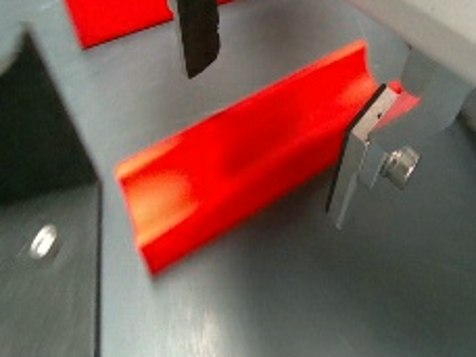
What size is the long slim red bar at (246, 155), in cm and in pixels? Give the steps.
Actual size ≈ 15.0 cm
Endpoints: (132, 221), (375, 82)
Size in the image = √((375 − 132)² + (221 − 82)²) = 280 px
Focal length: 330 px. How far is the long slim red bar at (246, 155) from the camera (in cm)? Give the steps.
Distance = focal length × actual size ÷ size in the image = 330 × 15.0 ÷ 280 = 17.7 cm
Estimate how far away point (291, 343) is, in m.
0.140
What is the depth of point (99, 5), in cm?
21.9
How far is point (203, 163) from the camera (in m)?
0.167
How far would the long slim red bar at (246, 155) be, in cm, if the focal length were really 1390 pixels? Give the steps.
Distance = focal length × actual size ÷ size in the image = 1390 × 15.0 ÷ 280 = 74.5 cm
